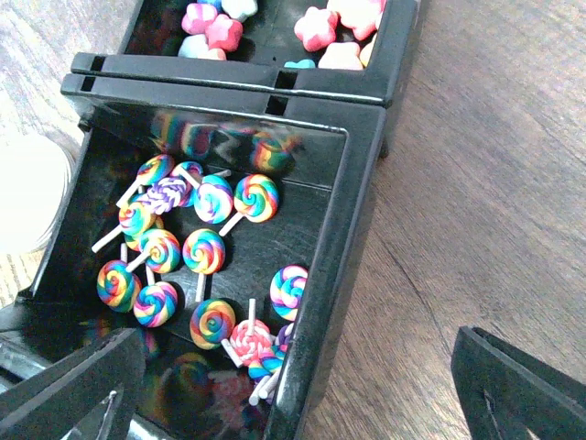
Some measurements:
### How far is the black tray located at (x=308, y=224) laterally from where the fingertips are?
right by 6mm

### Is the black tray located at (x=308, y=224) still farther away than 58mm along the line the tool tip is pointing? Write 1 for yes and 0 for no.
1

